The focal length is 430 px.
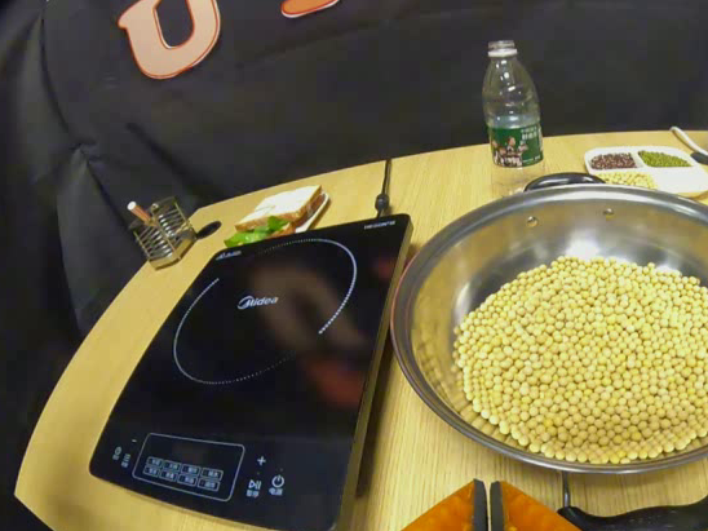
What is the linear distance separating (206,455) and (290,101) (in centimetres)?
72.6

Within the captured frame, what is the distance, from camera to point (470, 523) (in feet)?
0.32

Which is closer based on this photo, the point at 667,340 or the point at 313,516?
the point at 313,516

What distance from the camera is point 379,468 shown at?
9.22 inches

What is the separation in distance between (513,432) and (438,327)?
0.10 meters

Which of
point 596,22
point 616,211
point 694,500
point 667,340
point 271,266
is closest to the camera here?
point 694,500

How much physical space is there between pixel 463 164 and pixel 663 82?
44.0 centimetres

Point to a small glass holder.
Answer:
(163, 229)

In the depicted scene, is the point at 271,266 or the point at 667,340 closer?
the point at 667,340

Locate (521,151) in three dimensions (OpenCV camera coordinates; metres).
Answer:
(0.171, -0.144, 0.404)

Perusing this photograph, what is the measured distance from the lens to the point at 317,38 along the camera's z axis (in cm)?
66.6

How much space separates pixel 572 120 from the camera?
653 mm

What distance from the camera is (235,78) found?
2.461 feet

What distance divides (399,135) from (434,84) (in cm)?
13.1

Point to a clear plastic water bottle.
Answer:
[512, 115]

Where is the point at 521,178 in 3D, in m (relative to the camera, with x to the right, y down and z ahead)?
(0.181, -0.114, 0.428)

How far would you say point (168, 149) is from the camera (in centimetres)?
89.8

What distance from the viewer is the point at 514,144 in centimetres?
40.2

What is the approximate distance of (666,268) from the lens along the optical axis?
252mm
